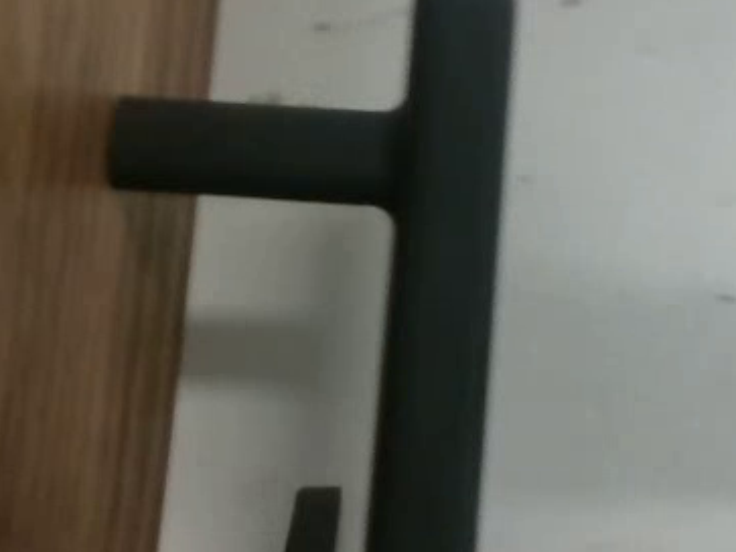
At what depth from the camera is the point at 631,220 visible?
244 mm

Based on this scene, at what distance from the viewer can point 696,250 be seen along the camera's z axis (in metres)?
0.24

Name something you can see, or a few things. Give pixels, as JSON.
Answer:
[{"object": "handle", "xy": [438, 325]}]

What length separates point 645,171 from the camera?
9.67 inches

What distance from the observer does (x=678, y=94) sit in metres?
0.25

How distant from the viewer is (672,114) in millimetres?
247
